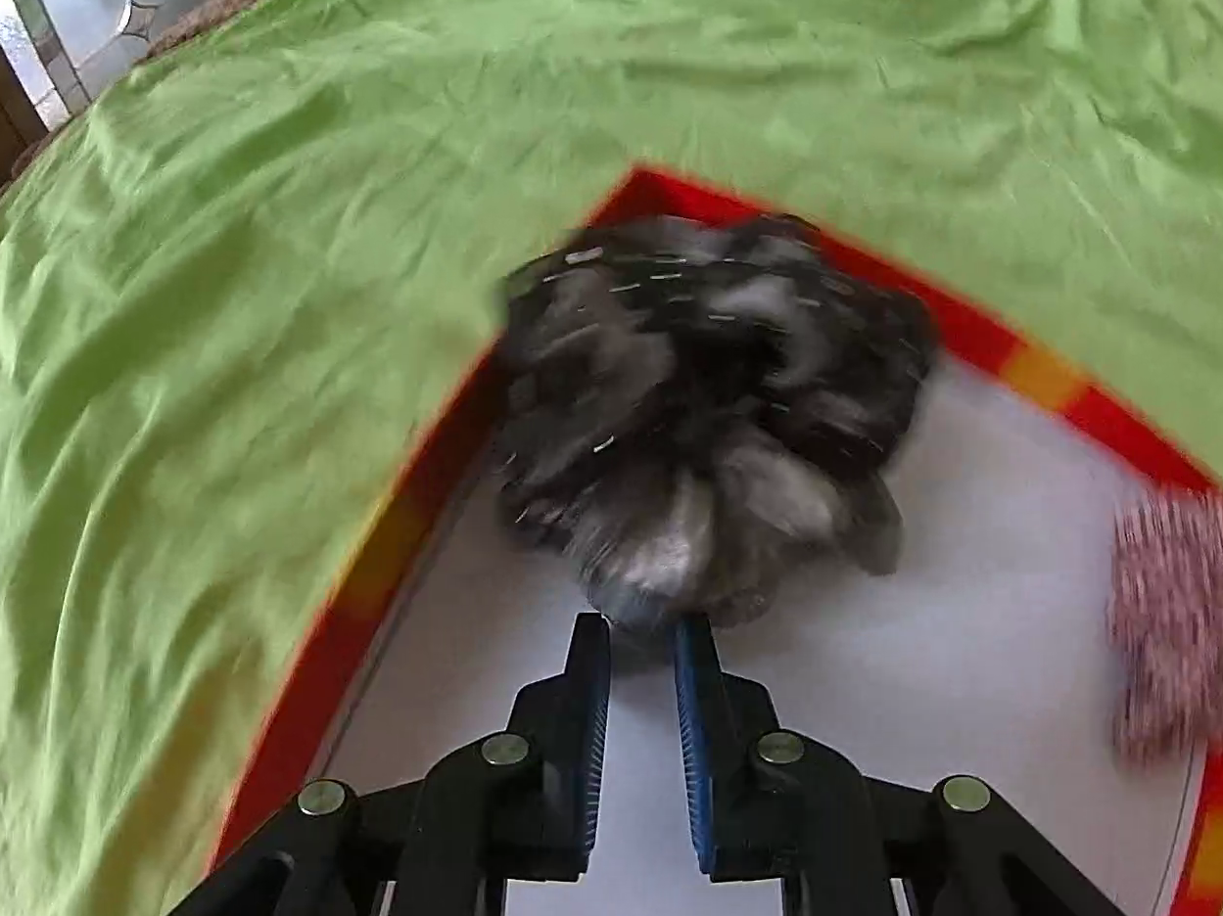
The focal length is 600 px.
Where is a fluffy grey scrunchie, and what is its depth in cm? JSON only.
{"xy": [708, 390], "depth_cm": 10.6}
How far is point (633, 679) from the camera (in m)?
0.12
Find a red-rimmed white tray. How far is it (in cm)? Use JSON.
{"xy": [1041, 381], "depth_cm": 15.3}
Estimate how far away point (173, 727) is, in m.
0.10
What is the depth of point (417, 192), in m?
0.17
